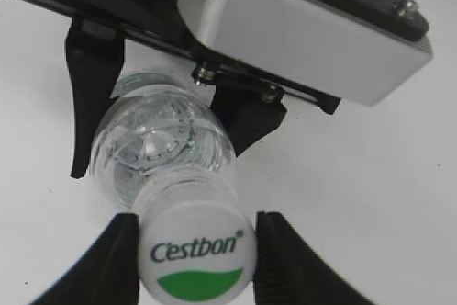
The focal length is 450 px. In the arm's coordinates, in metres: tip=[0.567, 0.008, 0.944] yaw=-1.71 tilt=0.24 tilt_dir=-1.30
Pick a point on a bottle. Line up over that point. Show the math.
Bottle: pixel (162, 159)
Where the gripper would land: (199, 248)
Error right in the picture ≈ -0.001 m
Error up in the picture ≈ 0.007 m
Picture right, in the arm's axes = (cos(yaw), sin(yaw)) = (cos(-1.71), sin(-1.71)) = (-0.139, -0.990)
Picture up, in the arm's axes = (-sin(yaw), cos(yaw)) = (0.990, -0.139)
Move = error right × picture right + error up × picture up = -0.001 × (-0.139, -0.990) + 0.007 × (0.990, -0.139) = (0.007, 0.000) m
Goal = tip + move = (0.567, 0.008) + (0.007, 0.000) = (0.574, 0.008) m
Distance to move = √(0.007² + 0.000²) = 0.007 m
Lined up before moving (within 0.02 m)? 0.007 < 0.02, so yes
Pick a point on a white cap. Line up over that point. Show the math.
White cap: pixel (197, 239)
Where the gripper would land: (199, 248)
Error right in the picture ≈ -0.003 m
Error up in the picture ≈ 0.009 m
Picture right, in the arm's axes = (cos(yaw), sin(yaw)) = (cos(-1.71), sin(-1.71)) = (-0.139, -0.990)
Picture up, in the arm's axes = (-sin(yaw), cos(yaw)) = (0.990, -0.139)
Move = error right × picture right + error up × picture up = -0.003 × (-0.139, -0.990) + 0.009 × (0.990, -0.139) = (0.009, 0.002) m
Goal = tip + move = (0.567, 0.008) + (0.009, 0.002) = (0.576, 0.010) m
Distance to move = √(0.009² + 0.002²) = 0.009 m
Lined up before moving (within 0.02 m)? 0.009 < 0.02, so yes
